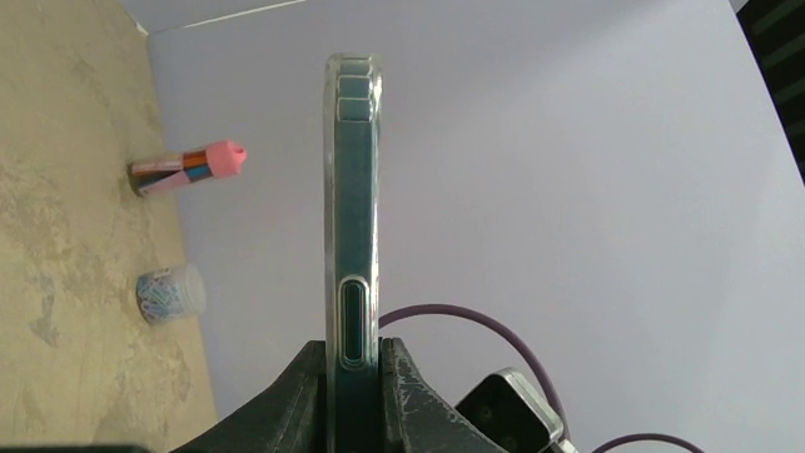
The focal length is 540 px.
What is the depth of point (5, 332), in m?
0.352
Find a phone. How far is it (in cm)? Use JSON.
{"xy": [353, 70], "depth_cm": 10.3}
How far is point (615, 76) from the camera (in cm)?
82.0
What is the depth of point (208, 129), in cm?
82.2
